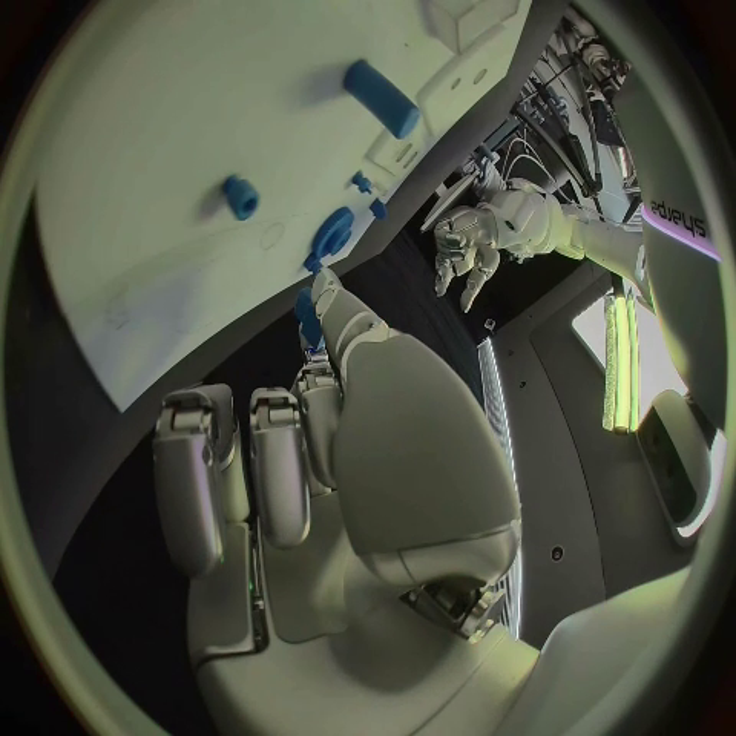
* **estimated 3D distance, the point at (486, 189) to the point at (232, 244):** 1872mm
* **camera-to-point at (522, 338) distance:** 2177mm
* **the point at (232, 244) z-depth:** 112mm
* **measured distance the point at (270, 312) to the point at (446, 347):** 1820mm
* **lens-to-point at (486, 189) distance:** 1224mm
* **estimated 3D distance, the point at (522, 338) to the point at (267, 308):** 2905mm
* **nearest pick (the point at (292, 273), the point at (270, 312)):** the point at (292, 273)
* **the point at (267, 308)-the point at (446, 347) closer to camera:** the point at (267, 308)
